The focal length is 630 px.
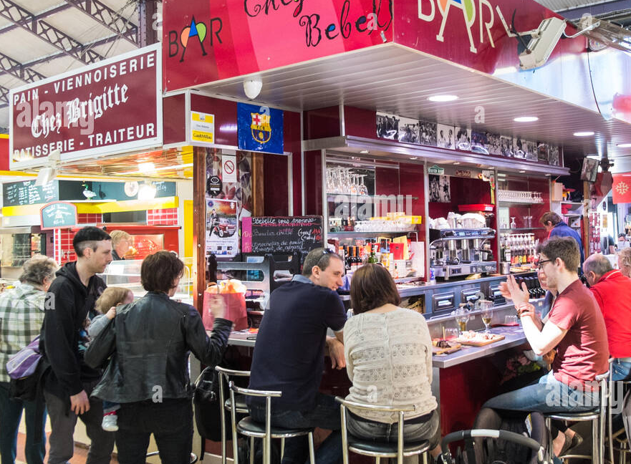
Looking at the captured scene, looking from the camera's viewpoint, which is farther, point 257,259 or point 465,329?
point 257,259

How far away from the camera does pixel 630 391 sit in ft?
12.3

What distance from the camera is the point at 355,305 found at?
3176mm

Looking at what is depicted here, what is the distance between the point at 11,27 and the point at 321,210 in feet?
47.4

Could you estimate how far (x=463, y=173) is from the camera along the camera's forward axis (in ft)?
25.4

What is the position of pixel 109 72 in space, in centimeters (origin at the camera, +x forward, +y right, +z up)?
(575, -180, 141)

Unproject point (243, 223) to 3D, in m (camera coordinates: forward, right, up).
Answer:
(5.45, -0.61, 0.07)

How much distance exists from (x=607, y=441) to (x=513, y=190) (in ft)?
18.0

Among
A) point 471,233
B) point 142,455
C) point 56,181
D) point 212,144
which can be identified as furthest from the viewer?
point 56,181

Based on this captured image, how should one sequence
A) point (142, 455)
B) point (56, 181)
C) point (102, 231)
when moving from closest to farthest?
point (142, 455)
point (102, 231)
point (56, 181)

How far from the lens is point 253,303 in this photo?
5213mm

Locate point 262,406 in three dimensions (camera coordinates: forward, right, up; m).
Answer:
(3.34, -0.28, -0.93)

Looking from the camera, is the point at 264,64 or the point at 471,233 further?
the point at 471,233

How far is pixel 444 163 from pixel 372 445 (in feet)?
15.4

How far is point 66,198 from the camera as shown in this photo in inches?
533

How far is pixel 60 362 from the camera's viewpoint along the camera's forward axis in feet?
11.8

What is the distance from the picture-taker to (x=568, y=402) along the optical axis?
132 inches

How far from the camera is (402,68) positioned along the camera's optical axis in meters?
4.30

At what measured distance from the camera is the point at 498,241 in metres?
8.02

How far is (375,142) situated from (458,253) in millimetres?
2393

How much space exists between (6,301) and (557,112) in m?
5.12

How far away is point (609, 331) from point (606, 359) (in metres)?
0.47

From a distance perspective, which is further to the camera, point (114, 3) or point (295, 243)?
point (114, 3)
